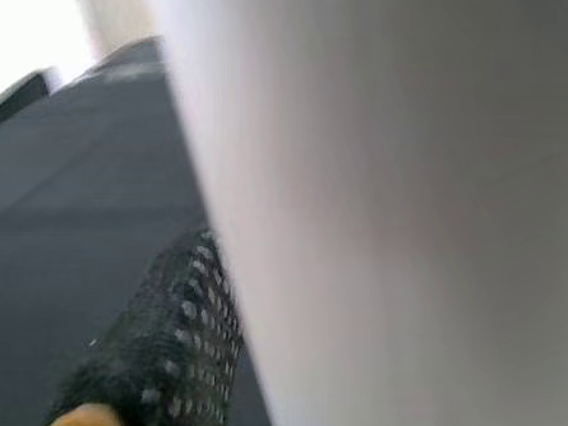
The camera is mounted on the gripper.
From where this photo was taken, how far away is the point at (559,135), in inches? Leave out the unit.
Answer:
1.8
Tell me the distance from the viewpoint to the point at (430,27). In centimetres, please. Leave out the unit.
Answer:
4.3
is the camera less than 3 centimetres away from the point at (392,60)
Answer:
no
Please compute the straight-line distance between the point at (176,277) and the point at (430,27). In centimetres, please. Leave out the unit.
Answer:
4.7
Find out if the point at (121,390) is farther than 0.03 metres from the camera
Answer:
yes
